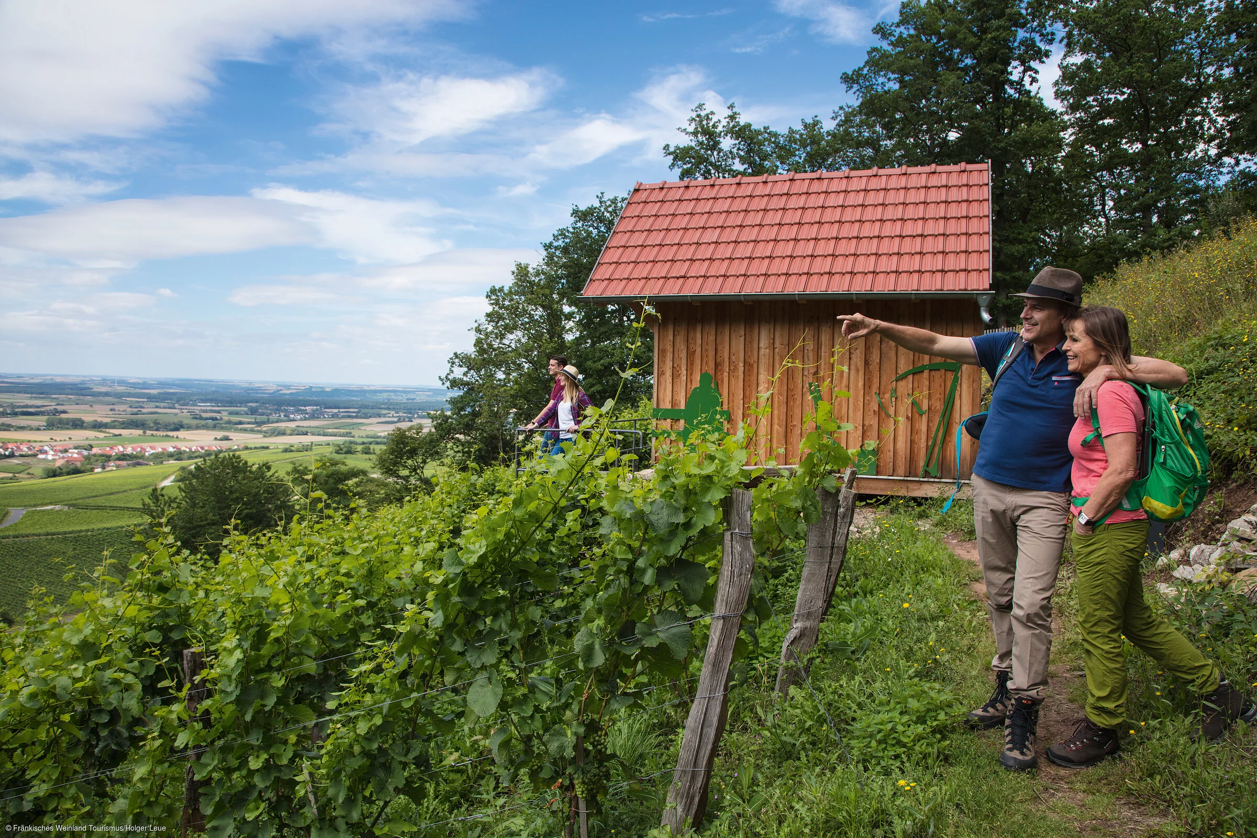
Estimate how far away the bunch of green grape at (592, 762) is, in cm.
273.0
